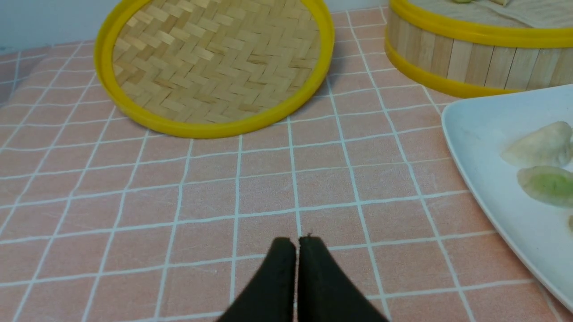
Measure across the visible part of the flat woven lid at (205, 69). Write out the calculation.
Real size ≈ 24.5 cm
Endpoints: (96, 69), (328, 69)
Apparent size = 328 − 96 = 232 px
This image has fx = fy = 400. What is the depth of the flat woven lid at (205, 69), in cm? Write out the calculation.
Distance = focal length × real size / apparent size = 400 × 24.5 / 232 = 42.2 cm
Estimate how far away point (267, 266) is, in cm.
9.5
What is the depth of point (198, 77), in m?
0.448
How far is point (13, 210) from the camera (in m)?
0.341
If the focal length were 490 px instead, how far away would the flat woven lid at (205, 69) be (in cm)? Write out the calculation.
Distance = focal length × real size / apparent size = 490 × 24.5 / 232 = 51.7 cm
